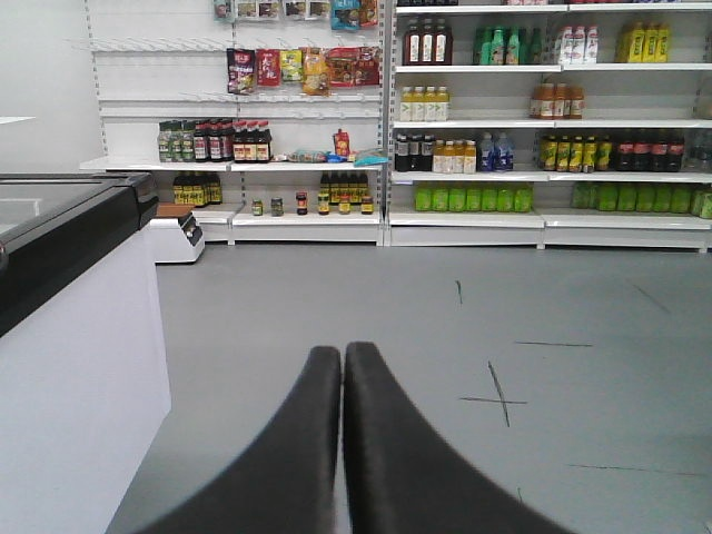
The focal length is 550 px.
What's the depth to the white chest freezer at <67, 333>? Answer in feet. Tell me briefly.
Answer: The white chest freezer at <67, 333> sits about 2.5ft away.
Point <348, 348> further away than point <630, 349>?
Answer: no
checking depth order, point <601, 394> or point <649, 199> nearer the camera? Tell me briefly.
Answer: The nearer one is point <601, 394>.
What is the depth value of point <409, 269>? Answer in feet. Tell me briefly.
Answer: Looks like 9.5ft.
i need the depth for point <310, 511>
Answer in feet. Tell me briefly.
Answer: Roughly 0.2ft from the viewpoint.
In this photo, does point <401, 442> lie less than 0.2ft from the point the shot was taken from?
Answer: no
